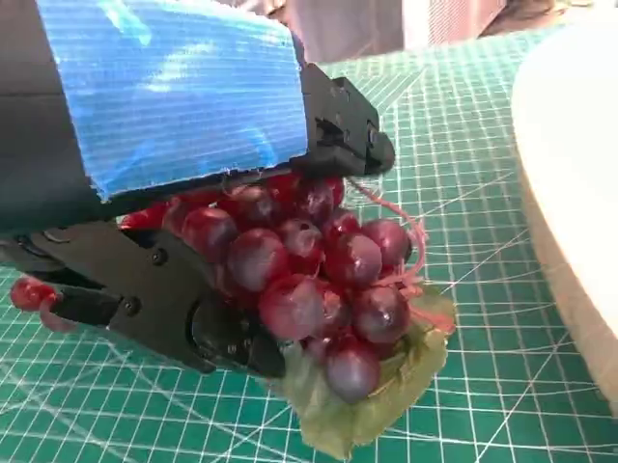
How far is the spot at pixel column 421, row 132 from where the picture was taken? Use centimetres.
around 23.6 centimetres
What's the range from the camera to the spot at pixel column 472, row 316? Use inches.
around 5.4 inches
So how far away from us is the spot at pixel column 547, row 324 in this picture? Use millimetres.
around 129 millimetres
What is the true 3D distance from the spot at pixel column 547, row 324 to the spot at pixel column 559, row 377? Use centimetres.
around 1.9 centimetres
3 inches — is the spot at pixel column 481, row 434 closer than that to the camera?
no
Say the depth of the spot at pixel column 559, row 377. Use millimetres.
around 116 millimetres
